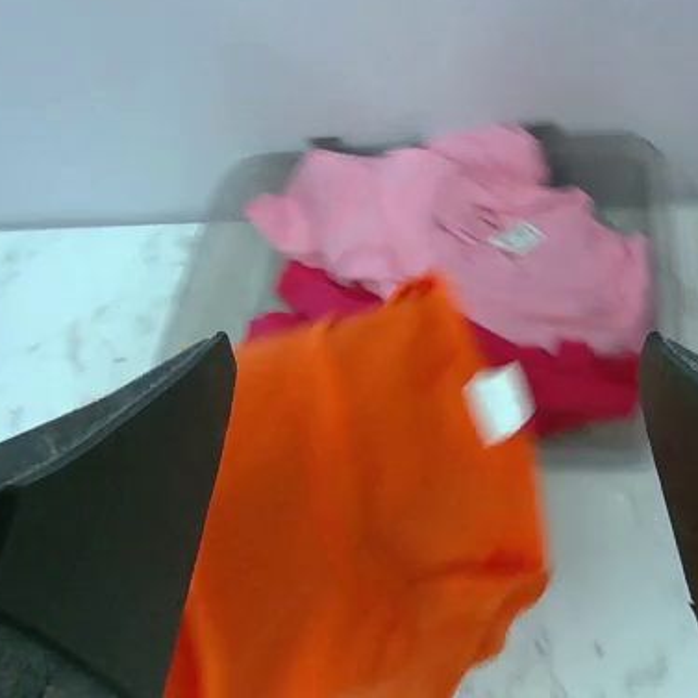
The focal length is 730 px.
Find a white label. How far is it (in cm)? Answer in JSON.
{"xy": [517, 239], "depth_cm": 60.0}
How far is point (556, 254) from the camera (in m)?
0.59
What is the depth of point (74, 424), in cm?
9.8
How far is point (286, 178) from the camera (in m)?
0.70
